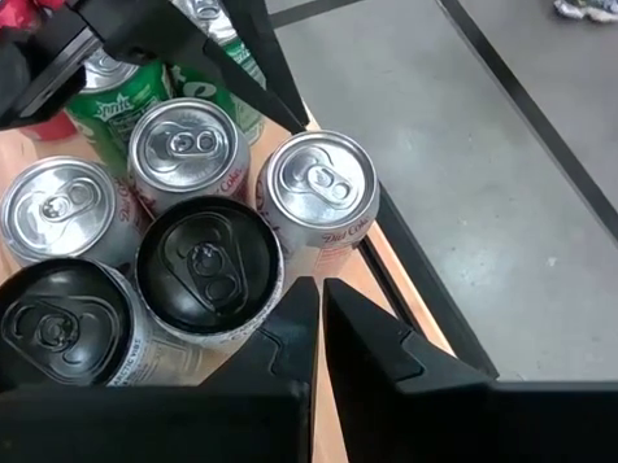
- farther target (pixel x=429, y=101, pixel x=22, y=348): pixel x=429, y=101
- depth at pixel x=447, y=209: 146 cm
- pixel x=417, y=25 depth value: 173 cm
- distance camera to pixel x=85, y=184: 20 cm
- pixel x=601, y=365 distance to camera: 132 cm
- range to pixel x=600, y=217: 149 cm
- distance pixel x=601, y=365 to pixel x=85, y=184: 156 cm
